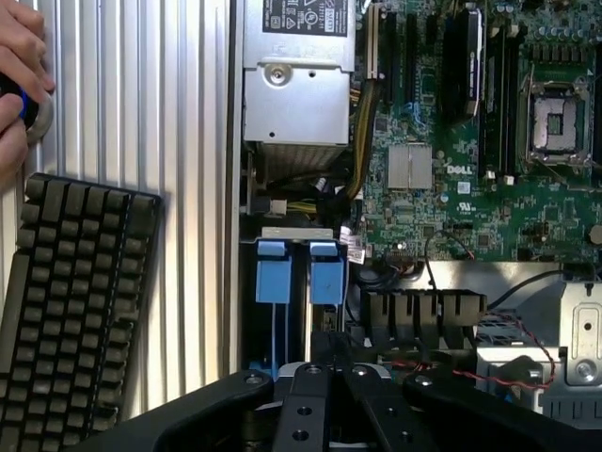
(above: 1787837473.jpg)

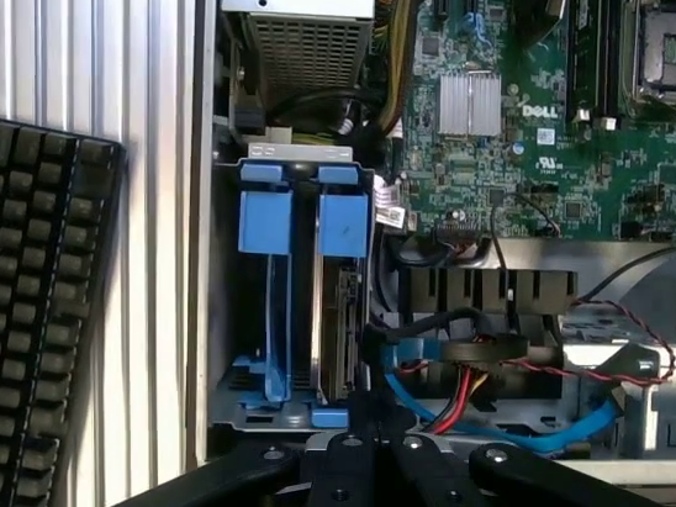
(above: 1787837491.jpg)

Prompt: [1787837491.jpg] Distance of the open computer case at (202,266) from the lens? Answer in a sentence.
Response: The camera sees the open computer case at (202,266) at a depth of 193 mm.

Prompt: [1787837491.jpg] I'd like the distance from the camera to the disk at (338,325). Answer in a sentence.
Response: The depth of the disk at (338,325) is 219 mm.

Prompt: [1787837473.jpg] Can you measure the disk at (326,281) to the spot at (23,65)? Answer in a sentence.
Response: The straight-line distance between the disk at (326,281) and the spot at (23,65) is 341 mm.

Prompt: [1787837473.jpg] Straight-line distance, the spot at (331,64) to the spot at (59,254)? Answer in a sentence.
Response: From the spot at (331,64) to the spot at (59,254) it is 304 mm.

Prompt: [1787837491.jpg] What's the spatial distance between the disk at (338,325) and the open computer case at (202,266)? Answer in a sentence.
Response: Going straight from the disk at (338,325) to the open computer case at (202,266) covers 66 mm.

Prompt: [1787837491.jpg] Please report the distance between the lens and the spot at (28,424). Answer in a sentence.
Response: The scene depth at the spot at (28,424) is 327 mm.

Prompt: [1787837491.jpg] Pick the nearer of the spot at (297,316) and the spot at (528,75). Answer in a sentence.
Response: Of the spot at (297,316) and the spot at (528,75), the one in front from the camera's view is the spot at (297,316).

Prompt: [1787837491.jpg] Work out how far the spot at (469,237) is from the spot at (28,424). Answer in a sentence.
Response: From the spot at (469,237) to the spot at (28,424) it is 335 mm.

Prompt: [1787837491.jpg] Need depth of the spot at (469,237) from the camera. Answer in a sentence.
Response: Seen from the camera, the spot at (469,237) lies at a depth of 352 mm.

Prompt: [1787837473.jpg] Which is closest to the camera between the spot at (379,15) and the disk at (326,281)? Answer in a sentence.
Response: Between the spot at (379,15) and the disk at (326,281), the one closer to the camera is the disk at (326,281).

